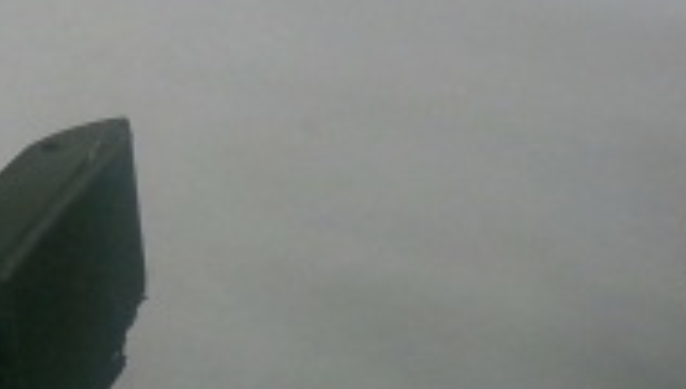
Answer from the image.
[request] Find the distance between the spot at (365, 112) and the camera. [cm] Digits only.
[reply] 14.8
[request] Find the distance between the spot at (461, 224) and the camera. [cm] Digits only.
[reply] 13.5
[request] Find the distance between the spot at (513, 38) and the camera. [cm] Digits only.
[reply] 15.1
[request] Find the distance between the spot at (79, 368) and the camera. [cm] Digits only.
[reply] 8.0
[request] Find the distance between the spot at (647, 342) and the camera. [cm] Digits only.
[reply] 12.2
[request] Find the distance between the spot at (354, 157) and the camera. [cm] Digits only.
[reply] 14.4
